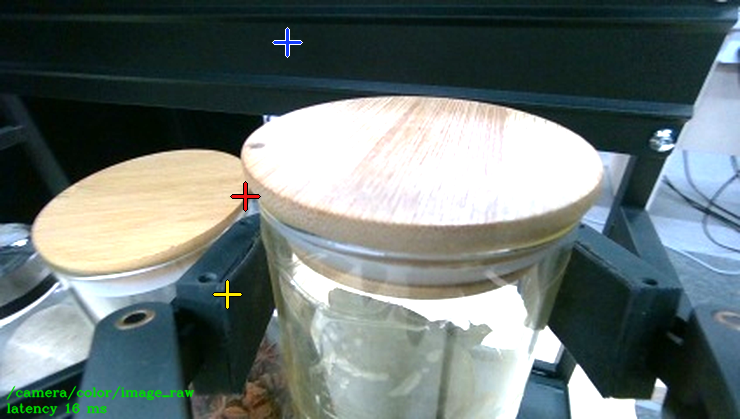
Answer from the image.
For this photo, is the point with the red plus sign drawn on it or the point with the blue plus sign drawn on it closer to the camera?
The point with the red plus sign drawn on it
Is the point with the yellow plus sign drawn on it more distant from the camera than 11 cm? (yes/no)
No
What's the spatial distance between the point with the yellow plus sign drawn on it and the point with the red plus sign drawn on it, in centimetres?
~6.4 cm
